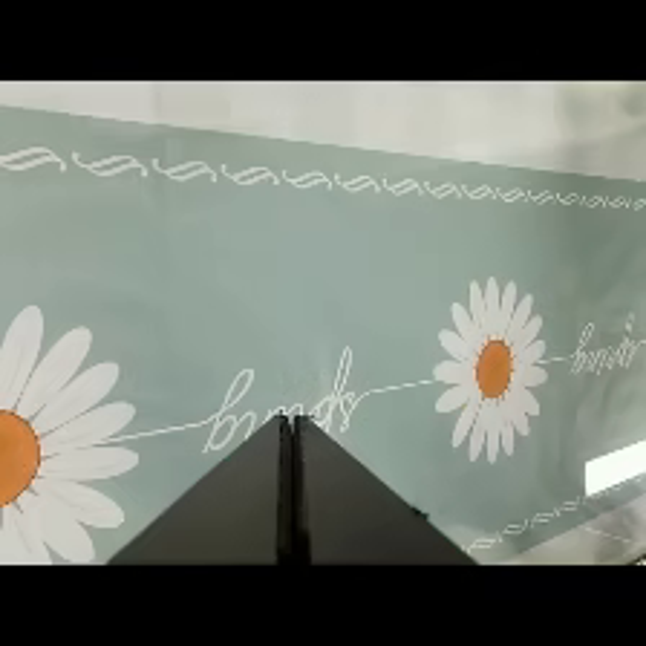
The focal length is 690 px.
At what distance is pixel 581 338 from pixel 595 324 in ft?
0.070

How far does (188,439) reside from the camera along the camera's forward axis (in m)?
0.311

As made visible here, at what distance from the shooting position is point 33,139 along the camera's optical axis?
0.264 m

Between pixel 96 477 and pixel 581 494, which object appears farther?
pixel 581 494

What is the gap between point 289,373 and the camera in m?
0.344

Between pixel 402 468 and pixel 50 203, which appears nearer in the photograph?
pixel 50 203

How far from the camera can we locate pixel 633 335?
555 mm

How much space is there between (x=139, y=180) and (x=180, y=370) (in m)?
0.084

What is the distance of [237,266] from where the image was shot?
32.3 cm

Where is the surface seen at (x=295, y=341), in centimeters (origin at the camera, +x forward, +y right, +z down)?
(34.6, -0.3, 0.4)

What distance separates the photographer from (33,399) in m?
0.269

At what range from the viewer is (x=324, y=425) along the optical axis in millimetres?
358

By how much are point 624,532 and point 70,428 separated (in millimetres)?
467

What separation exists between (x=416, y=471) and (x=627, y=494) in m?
0.254

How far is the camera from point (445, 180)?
408 millimetres

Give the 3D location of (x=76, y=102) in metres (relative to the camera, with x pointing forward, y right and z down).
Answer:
(0.274, -0.089, -0.092)

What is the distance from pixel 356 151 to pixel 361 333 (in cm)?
9.6

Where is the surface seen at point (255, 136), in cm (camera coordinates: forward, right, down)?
(32.6, -2.2, -9.3)

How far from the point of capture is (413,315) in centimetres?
39.7

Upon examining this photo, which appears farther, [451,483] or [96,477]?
[451,483]

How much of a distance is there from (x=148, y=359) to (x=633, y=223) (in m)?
0.422
